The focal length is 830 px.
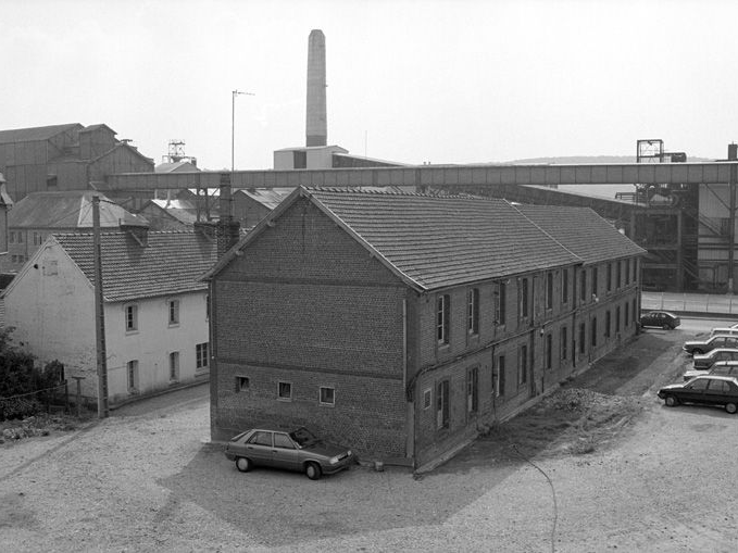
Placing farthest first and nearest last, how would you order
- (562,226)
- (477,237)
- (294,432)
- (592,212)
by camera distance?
1. (592,212)
2. (562,226)
3. (477,237)
4. (294,432)

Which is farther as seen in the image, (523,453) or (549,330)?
(549,330)

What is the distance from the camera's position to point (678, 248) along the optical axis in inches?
2964

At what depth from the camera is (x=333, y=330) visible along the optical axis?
2587cm

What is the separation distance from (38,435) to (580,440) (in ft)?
62.0

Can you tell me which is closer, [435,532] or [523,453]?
[435,532]

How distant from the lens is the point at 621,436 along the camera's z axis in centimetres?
2723

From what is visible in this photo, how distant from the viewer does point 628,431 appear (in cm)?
2777

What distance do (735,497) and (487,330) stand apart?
1043 centimetres

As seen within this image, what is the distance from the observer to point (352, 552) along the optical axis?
18.4 m

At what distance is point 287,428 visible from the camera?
83.2 ft

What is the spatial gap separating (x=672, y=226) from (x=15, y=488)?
67565mm

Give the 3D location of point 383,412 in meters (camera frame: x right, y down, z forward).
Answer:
(0.43, 4.08, 24.82)

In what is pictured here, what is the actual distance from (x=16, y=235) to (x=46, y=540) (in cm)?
6616

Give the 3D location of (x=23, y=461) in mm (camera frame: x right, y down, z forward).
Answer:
(-10903, 5831, 26321)

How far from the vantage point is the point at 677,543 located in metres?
18.4

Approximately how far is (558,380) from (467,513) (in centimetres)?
1760

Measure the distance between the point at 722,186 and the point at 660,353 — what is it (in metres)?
34.3

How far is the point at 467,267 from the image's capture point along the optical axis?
28.4 m

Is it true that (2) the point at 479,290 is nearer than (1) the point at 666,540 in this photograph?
No

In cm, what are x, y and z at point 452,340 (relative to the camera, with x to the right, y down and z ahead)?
(271, 208, 2671)

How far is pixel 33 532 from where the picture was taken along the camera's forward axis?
20.1 meters

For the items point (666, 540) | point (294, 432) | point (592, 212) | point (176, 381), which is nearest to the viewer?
point (666, 540)
